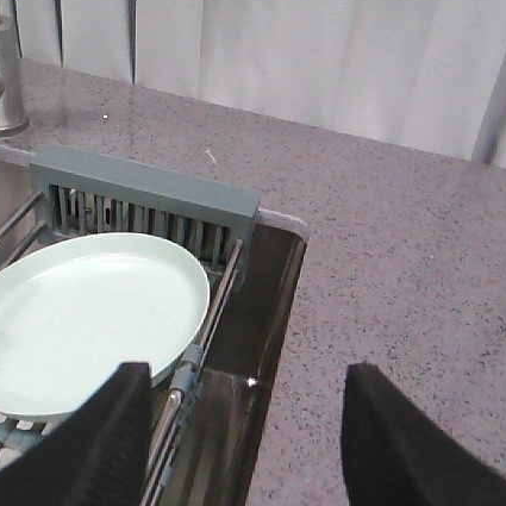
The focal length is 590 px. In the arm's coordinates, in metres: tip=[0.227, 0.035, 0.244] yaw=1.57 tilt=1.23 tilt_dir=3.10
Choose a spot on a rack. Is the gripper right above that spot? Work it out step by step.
Rack: at (145, 187)
Where the gripper would land: below the image
Gap right in the image ~ -0.058 m
Gap up in the image ~ 0.339 m
Image right, in the arm's axes = (cos(yaw), sin(yaw)) = (cos(1.57), sin(1.57)) = (0.001, 1.000)
Image up, in the arm's axes = (-sin(yaw), cos(yaw)) = (-1.000, 0.001)
Move = gap right * image right + gap up * image up = -0.058 * (0.001, 1.000) + 0.339 * (-1.000, 0.001) = (-0.339, -0.058) m
Goal = tip + move = (0.227, 0.035) + (-0.339, -0.058) = (-0.112, -0.023) m
Distance to move = sqrt((-0.339)**2 + (-0.058)**2) = 0.344 m
Lined up (within 0.02 m)? 0.344 >= 0.02, so no
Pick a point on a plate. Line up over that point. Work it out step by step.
Plate: at (75, 313)
Where the gripper would land: below the image
Gap right in the image ~ -0.097 m
Gap up in the image ~ 0.241 m
Image right, in the arm's axes = (cos(yaw), sin(yaw)) = (cos(1.57), sin(1.57)) = (0.001, 1.000)
Image up, in the arm's axes = (-sin(yaw), cos(yaw)) = (-1.000, 0.001)
Move = gap right * image right + gap up * image up = -0.097 * (0.001, 1.000) + 0.241 * (-1.000, 0.001) = (-0.241, -0.097) m
Goal = tip + move = (0.227, 0.035) + (-0.241, -0.097) = (-0.014, -0.062) m
Distance to move = sqrt((-0.241)**2 + (-0.097)**2) = 0.260 m
Lined up before the move (within 0.02 m)? 0.260 >= 0.02, so no
